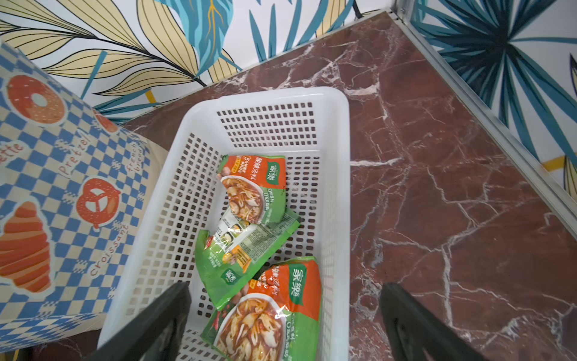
Query: Based on this wrist cam shot, is the green packet near (x=231, y=253) left of where the TCP is now? Yes or no?
Result: Yes.
Query: Based on this wrist cam shot, is the white perforated basket near (x=293, y=123) left of where the TCP is now? Yes or no?
Result: No.
Query: What distance along the pointing axis separates the jaws from the green packet near (x=231, y=253)?
Result: Something like 6.6 inches.
